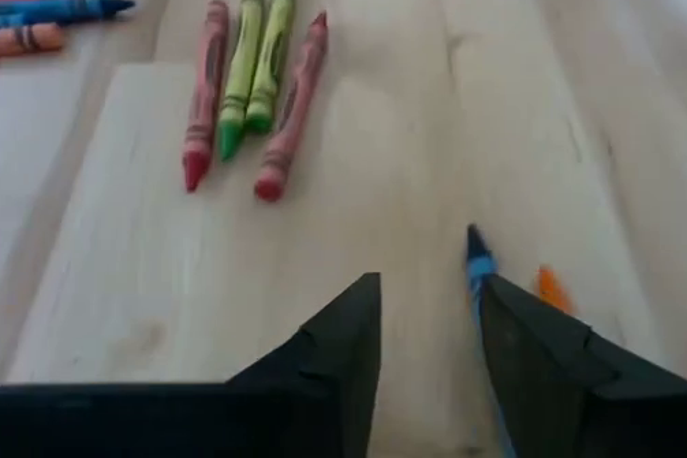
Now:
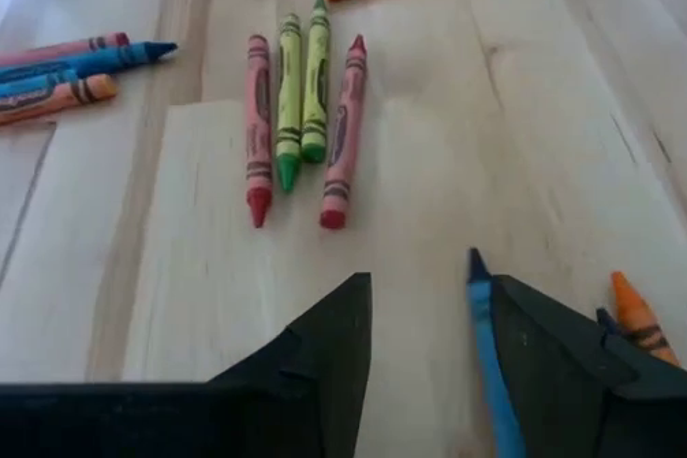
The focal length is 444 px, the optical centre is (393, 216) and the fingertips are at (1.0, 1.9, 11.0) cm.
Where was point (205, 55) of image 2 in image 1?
[164, 16]
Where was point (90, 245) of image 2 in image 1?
[13, 195]
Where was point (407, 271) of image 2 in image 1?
[337, 248]
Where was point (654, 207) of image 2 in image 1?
[592, 206]
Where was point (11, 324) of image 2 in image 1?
out of view
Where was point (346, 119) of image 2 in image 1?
[296, 92]
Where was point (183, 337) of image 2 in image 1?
[97, 295]
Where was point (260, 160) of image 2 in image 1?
[201, 124]
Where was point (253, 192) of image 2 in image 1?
[190, 155]
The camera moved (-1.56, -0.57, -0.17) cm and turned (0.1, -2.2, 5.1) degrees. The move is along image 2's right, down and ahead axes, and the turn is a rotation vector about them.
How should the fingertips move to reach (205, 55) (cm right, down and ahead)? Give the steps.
Same point in image 1: (164, 16)
Lens distortion: small
Corrected for the turn = (164, 16) rotated by (-0.1, 2.2, -5.1) degrees = (169, 41)
Shift in x = 169 - 205 = -36 px
Pixels from centre = 169 - 393 = -224 px
Depth = (focal length * move right - pixels from centre * move ahead) / shift = (444 * (-1.56) - (-224) * (-0.17)) / (-36) = (-692.64 - 38.08) / (-36) = -730.72 / (-36) = 20.3 cm
Right of the camera = (x - centre x) * depth / focal length = (205 - 393) * 20.3 / 444 = -8.6 cm
Down from the camera = (y - centre y) * depth / focal length = (55 - 216) * 20.3 / 444 = -7.4 cm
Offset = (right, down, depth) - fingertips = (-8.6, -7.4, 20.3) - (1.0, 1.9, 11.0) = (-9.6, -9.3, 9.3) cm
Between the fingers? no
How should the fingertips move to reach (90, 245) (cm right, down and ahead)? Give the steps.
Same point in image 1: (13, 195)
Lens distortion: small
Corrected for the turn = (13, 195) rotated by (-0.1, 2.2, -5.1) degrees = (41, 228)
Shift in x = 41 - 90 = -49 px
Pixels from centre = 41 - 393 = -352 px
Depth = (focal length * move right - pixels from centre * move ahead) / shift = (444 * (-1.56) - (-352) * (-0.17)) / (-49) = (-692.64 - 59.84) / (-49) = -752.48 / (-49) = 15.4 cm
Right of the camera = (x - centre x) * depth / focal length = (90 - 393) * 15.4 / 444 = -10.5 cm
Down from the camera = (y - centre y) * depth / focal length = (245 - 216) * 15.4 / 444 = 1.0 cm
Offset = (right, down, depth) - fingertips = (-10.5, 1.0, 15.4) - (1.0, 1.9, 11.0) = (-11.5, -0.9, 4.4) cm
Between the fingers? no
